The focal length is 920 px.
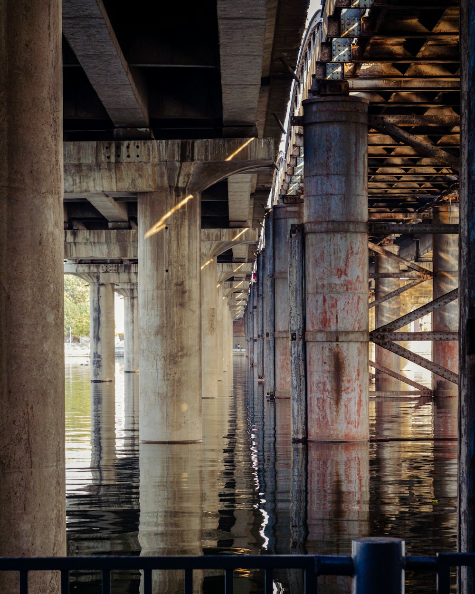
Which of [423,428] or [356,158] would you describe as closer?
[356,158]

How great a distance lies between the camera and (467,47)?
20.5 feet

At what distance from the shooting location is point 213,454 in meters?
17.8

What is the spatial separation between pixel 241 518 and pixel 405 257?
4166cm

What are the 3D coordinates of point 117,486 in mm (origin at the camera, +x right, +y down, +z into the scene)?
(-1829, 2882, 13914)

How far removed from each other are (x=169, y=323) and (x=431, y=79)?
7.63 meters

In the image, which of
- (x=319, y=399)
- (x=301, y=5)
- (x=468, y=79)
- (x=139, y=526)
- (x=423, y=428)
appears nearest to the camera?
(x=468, y=79)

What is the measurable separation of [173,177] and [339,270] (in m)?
4.71

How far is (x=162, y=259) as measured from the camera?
20.2 meters

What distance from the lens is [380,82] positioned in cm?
2017

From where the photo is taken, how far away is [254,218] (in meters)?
37.6

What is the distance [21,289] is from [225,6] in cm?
764

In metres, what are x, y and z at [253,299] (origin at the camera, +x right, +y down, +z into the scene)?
(1.14, 0.15, 65.56)

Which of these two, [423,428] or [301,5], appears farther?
[423,428]

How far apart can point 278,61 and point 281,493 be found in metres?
8.34

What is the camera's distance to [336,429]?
702 inches

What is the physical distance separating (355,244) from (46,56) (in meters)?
11.2

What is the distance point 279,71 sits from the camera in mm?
18016

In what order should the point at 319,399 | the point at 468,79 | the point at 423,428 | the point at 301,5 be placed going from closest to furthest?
the point at 468,79
the point at 301,5
the point at 319,399
the point at 423,428

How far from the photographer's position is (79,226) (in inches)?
1352

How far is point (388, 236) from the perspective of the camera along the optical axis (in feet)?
137

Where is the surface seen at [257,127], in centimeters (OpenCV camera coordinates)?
(45, -384, 2073)

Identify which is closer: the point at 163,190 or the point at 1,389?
the point at 1,389
